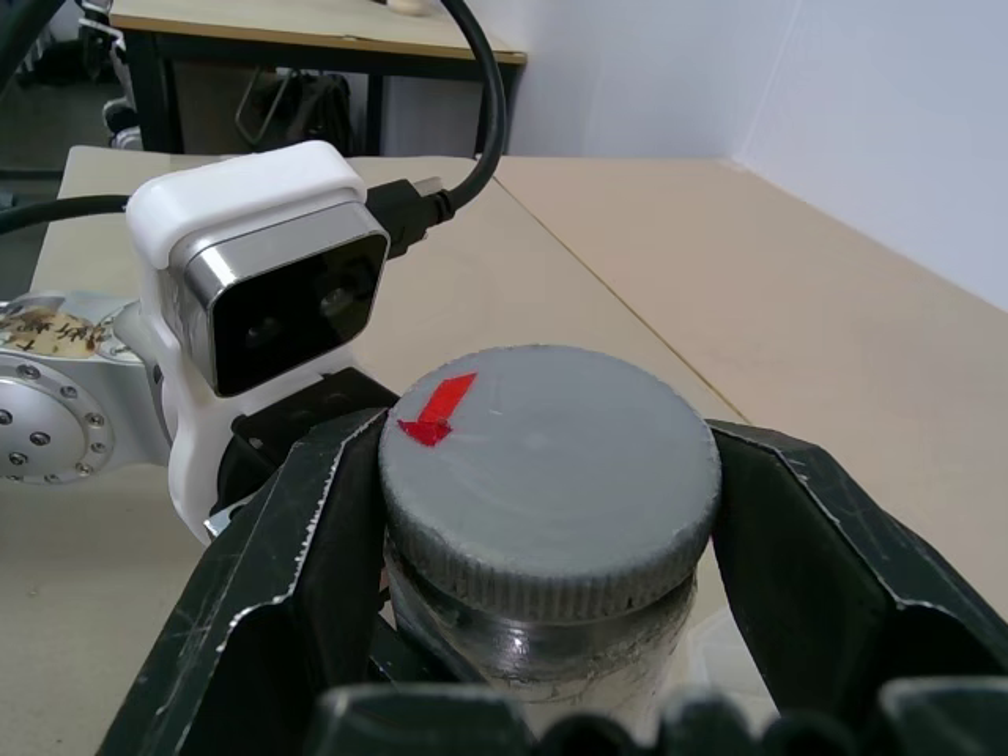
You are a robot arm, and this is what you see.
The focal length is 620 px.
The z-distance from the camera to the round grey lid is 0.081 m.
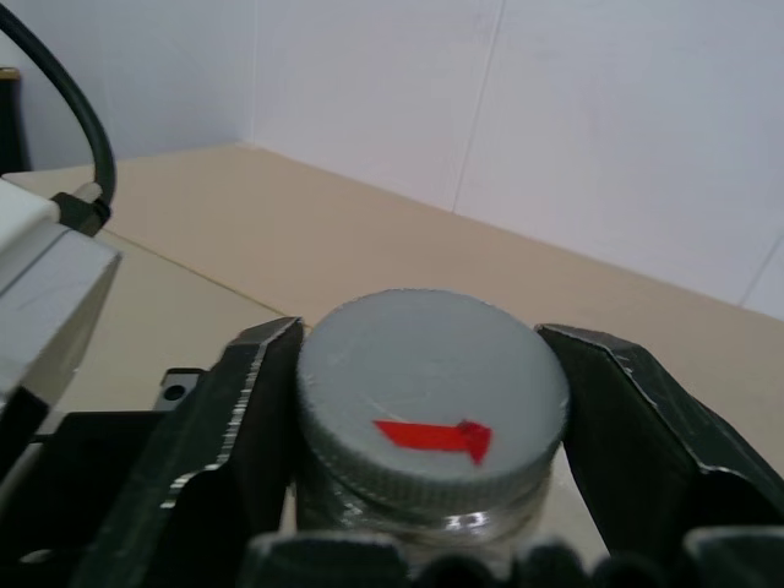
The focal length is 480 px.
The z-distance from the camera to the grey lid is 0.081 m.
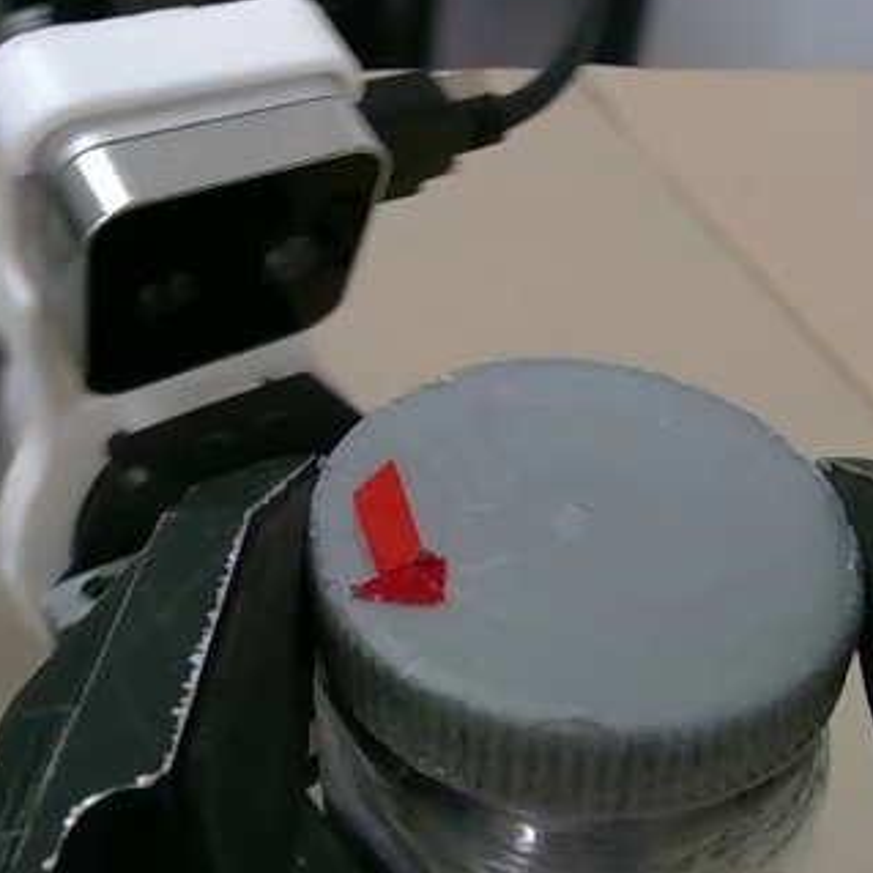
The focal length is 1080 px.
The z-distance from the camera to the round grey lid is 0.080 m.
